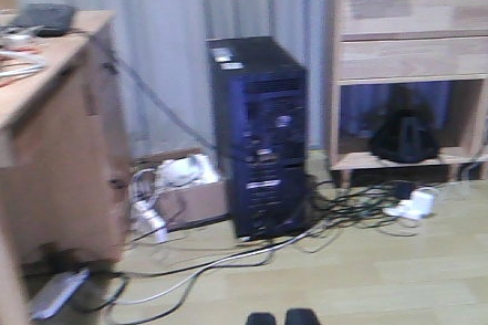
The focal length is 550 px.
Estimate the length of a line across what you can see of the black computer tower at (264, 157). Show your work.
True size ≈ 73.9 cm
Endpoints: (255, 38), (270, 236)
Size in pixels = √((270 − 255)² + (236 − 38)²) = 199 px
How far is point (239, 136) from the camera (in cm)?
170.7
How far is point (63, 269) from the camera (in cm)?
172.3
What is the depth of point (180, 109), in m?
2.353
